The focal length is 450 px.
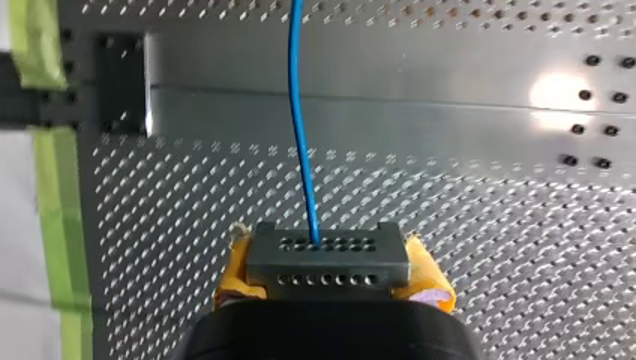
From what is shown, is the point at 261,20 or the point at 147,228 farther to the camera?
the point at 147,228

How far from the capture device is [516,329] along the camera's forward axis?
0.480m

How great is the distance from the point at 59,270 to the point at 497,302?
0.493 metres

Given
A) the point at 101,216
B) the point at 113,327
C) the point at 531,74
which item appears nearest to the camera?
the point at 531,74

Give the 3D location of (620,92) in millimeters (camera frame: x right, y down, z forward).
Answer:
(270, -90, 407)

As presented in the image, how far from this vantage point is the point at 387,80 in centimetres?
42.8

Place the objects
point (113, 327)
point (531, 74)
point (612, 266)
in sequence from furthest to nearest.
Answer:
point (113, 327), point (612, 266), point (531, 74)

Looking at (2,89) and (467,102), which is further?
(2,89)

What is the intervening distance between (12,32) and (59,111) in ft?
0.291

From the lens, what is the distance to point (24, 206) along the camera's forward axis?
0.511 meters

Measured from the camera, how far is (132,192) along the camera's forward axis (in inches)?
19.34

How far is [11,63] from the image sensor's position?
0.468m

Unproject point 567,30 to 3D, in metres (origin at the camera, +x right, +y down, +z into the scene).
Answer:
(0.218, -0.142, 0.399)

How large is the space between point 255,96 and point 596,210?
0.349 meters

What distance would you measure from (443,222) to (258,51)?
249 millimetres

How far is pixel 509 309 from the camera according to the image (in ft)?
1.560

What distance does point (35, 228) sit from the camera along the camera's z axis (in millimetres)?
517

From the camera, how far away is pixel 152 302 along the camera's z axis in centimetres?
52.4

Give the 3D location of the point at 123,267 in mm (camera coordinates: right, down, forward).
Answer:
(-223, 85, 516)

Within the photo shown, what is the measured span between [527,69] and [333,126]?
0.183m

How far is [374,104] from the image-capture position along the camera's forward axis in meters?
0.435

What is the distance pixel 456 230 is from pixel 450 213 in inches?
0.74

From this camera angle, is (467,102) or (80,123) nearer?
(467,102)
